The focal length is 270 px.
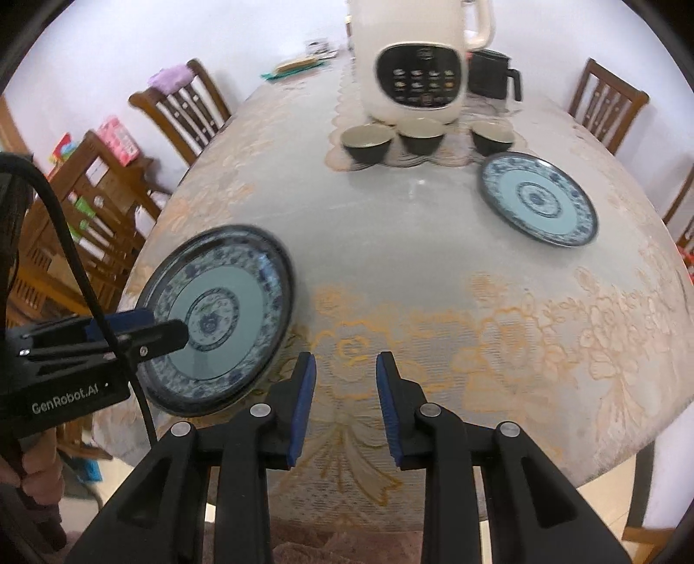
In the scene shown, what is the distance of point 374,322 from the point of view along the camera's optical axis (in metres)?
0.189

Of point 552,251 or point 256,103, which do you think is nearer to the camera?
point 552,251

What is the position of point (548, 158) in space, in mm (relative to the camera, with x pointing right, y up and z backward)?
(288, 189, -267)

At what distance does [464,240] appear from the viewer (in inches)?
8.42

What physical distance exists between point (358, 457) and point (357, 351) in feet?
0.238

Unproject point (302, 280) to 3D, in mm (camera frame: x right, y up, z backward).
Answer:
(-37, 9, -217)

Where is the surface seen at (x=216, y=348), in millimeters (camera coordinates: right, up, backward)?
(-102, -45, -187)

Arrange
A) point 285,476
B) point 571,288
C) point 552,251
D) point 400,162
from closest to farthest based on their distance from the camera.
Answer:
point 285,476 → point 571,288 → point 552,251 → point 400,162

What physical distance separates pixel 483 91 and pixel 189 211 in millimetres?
585

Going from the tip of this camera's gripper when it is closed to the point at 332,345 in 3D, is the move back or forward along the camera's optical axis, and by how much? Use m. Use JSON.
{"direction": "forward", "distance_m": 0.056}

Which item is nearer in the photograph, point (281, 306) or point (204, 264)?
point (281, 306)

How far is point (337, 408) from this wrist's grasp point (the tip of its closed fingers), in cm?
5.3

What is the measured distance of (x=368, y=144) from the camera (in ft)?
0.944

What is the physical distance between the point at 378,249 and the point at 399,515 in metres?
0.201

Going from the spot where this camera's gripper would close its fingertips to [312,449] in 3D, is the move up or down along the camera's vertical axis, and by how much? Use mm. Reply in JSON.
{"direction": "down", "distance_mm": 66}

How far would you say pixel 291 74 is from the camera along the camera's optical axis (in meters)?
0.643

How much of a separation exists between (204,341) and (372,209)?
19.0 centimetres

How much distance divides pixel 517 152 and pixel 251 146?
0.386m

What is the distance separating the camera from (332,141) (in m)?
0.328

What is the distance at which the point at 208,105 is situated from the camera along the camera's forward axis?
2.650 feet

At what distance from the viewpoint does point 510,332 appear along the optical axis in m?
0.168

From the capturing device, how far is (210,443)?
0.063 meters

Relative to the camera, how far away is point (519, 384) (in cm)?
14.8

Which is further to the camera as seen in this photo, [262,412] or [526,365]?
[526,365]

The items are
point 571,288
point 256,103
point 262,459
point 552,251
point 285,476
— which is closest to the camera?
point 262,459

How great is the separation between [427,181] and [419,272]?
0.389 feet

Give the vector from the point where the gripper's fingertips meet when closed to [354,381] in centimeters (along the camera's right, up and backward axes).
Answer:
(0.3, -2.3, -4.1)
